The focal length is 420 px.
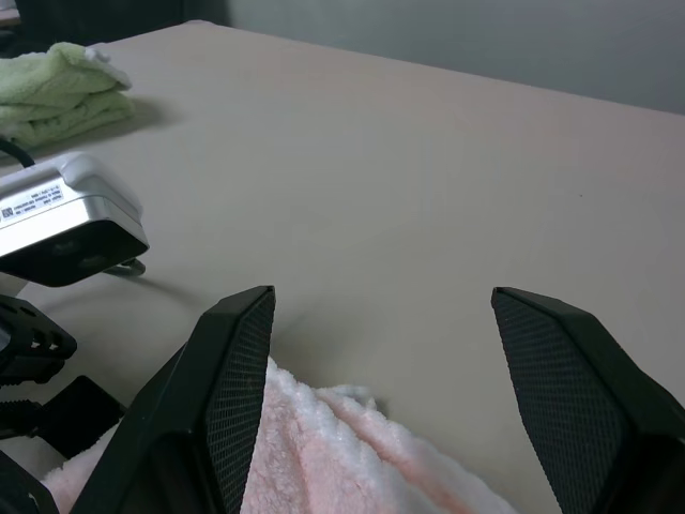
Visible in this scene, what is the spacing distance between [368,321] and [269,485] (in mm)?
99

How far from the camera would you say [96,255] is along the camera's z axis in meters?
0.16

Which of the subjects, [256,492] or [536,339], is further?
[256,492]

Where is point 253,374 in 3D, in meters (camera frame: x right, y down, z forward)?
(-0.017, 0.023, 0.084)

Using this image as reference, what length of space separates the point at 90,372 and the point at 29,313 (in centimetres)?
4.0

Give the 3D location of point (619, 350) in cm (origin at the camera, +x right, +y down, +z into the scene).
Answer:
(4.7, 1.5, 6.9)

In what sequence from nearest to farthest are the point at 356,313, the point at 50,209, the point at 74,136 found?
the point at 50,209 → the point at 356,313 → the point at 74,136

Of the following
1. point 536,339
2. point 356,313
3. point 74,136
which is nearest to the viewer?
point 536,339

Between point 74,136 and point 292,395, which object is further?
point 74,136

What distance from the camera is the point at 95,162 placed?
0.525ft

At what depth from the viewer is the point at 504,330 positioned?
9.9 cm

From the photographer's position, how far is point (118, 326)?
0.23 meters

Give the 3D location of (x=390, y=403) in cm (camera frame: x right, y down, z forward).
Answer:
(2.4, 6.8, 19.5)

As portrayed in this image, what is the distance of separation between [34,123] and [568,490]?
48.0 centimetres

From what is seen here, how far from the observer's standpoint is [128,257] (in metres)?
0.17

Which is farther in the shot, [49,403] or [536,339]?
[49,403]

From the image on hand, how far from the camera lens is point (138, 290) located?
0.25m

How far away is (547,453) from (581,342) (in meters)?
0.02

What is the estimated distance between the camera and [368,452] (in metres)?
0.17

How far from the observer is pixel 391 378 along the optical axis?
20.6cm

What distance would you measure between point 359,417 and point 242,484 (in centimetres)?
11.8

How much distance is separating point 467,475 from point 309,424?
6.7cm

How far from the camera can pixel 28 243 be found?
141mm
